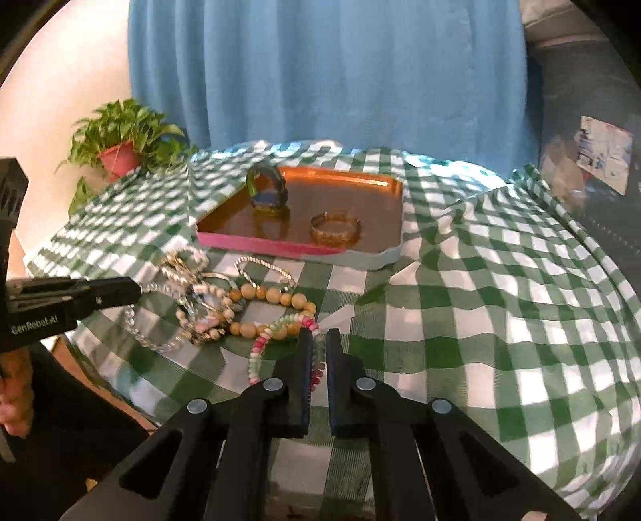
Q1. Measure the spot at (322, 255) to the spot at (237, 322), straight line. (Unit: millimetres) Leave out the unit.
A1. 100

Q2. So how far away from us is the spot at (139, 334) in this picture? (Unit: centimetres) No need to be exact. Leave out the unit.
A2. 17

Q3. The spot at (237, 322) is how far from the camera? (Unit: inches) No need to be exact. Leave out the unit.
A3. 7

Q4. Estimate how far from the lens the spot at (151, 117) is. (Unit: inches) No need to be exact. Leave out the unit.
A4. 19

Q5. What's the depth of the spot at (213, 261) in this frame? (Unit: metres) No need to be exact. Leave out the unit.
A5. 0.25

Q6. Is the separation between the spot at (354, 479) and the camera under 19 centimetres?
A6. yes

